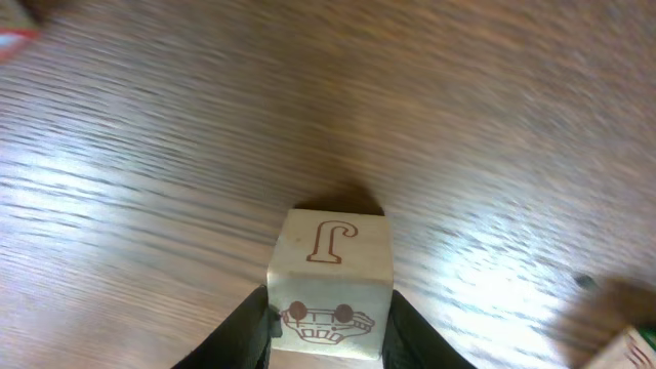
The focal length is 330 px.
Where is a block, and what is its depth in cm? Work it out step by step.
Pixel: (331, 270)
Opposite edges: (268, 278), (391, 289)
Size in pixels = sqrt((391 - 268)^2 + (289 - 278)^2) = 123 px
True size ≈ 2.9 cm
Depth = focal length * true size / size in pixels = 330 * 2.9 / 123 = 7.8 cm
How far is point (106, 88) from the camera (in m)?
0.094
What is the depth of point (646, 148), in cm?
8.8
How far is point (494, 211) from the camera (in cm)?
10.0
